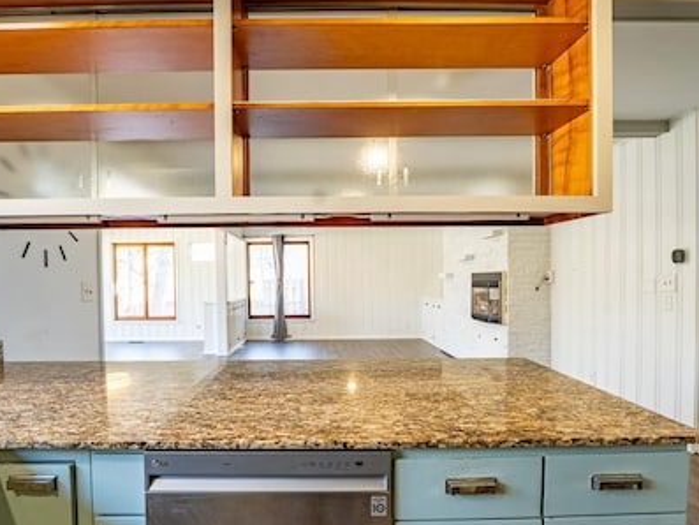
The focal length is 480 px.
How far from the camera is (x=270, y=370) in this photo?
2.02 metres

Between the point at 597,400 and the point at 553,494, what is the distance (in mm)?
448

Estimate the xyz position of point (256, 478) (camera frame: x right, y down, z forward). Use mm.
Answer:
(-240, 548, 1201)

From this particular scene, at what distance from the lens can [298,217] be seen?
6.04 feet

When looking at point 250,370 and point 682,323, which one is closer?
point 250,370

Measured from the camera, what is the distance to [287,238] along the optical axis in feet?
30.1

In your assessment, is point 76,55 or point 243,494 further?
point 76,55

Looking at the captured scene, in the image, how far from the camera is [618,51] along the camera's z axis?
2.57 meters

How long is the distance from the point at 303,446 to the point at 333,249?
26.6 ft

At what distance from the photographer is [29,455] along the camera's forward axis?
3.90 feet

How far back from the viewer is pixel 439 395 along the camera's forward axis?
5.37ft

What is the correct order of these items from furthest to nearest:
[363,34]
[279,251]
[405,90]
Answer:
[279,251]
[405,90]
[363,34]

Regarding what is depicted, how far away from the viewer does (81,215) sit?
5.23 ft

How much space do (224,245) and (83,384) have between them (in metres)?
5.13

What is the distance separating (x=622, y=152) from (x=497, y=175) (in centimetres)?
293

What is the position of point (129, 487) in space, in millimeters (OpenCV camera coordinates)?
(-569, 577, 1195)

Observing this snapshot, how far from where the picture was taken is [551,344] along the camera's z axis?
5217mm

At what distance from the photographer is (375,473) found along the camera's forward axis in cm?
121

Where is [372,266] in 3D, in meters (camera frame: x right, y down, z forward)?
(0.41, 0.09, 9.38)

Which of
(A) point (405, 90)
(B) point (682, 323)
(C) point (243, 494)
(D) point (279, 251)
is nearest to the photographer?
(C) point (243, 494)

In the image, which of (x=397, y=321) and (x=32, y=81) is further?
(x=397, y=321)

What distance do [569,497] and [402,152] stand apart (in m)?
1.28

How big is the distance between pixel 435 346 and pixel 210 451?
24.2 ft
